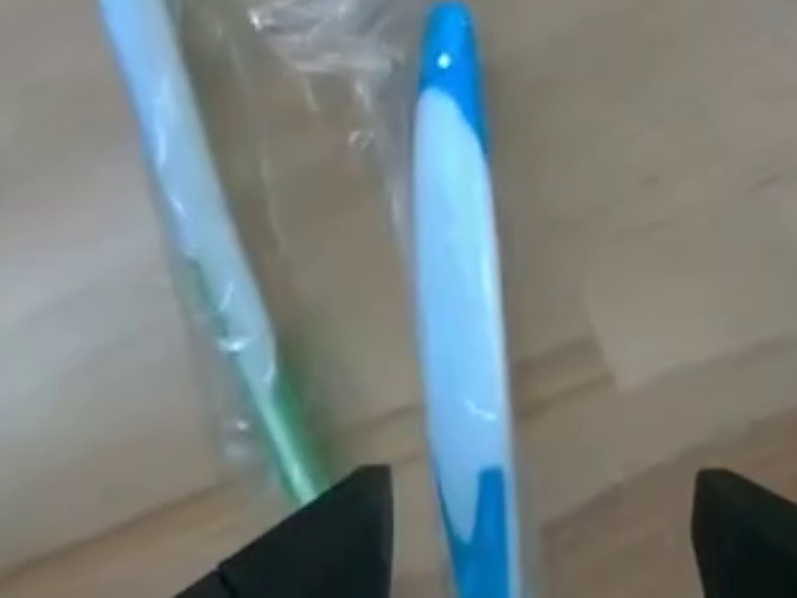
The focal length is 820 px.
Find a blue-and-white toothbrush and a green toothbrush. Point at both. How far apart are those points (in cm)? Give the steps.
Blue-and-white toothbrush: at (462, 367), depth: about 10.7 cm
Green toothbrush: at (192, 240), depth: about 11.5 cm
Gap across the image: about 4.2 cm
Depth gap = 11.5 - 10.7 = 0.8 cm
Total distance = sqrt(gap across the image^2 + depth gap^2) = sqrt(4.2^2 + 0.8^2) = 4.3 cm
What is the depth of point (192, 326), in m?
0.127
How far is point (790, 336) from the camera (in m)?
0.121
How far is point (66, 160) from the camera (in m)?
0.116
